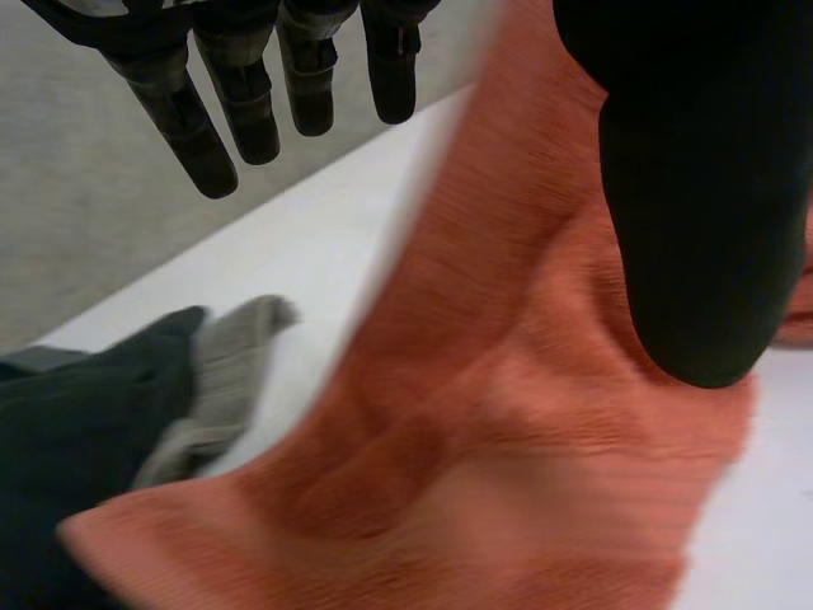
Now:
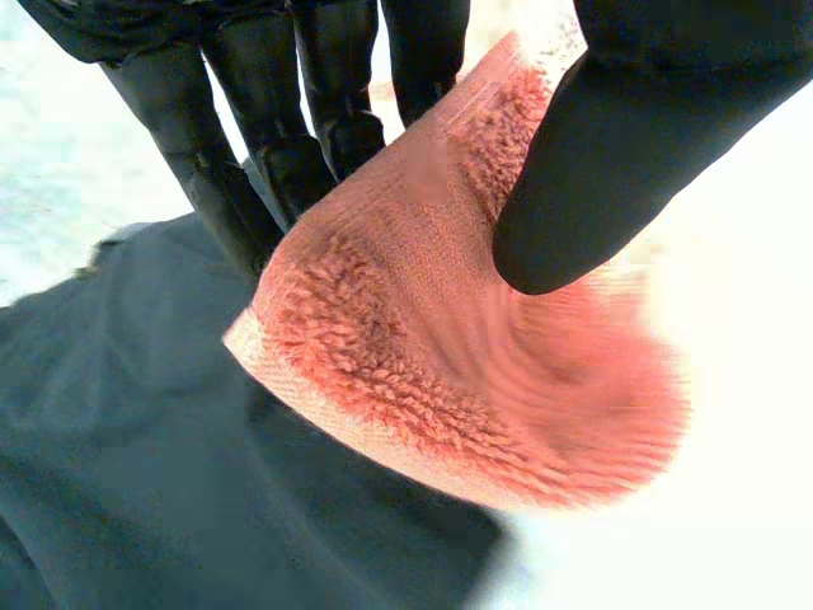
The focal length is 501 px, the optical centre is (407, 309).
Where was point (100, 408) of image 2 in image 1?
out of view
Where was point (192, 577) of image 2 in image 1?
out of view
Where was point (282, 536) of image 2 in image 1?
out of view
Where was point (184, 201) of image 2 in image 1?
[104, 334]
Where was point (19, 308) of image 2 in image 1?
out of view
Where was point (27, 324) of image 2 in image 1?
out of view
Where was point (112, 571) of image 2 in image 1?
out of view
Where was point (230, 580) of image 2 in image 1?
out of view
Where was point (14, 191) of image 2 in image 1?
out of view
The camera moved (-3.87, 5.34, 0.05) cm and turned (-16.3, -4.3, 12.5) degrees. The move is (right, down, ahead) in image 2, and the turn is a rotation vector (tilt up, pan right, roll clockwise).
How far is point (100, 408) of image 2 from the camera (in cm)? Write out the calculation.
In image 1: out of view, so can't triangulate
Depth by eye ≈ 24.1 cm
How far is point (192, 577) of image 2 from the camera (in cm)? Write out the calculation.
In image 1: out of view, so can't triangulate
Depth by eye ≈ 20.6 cm
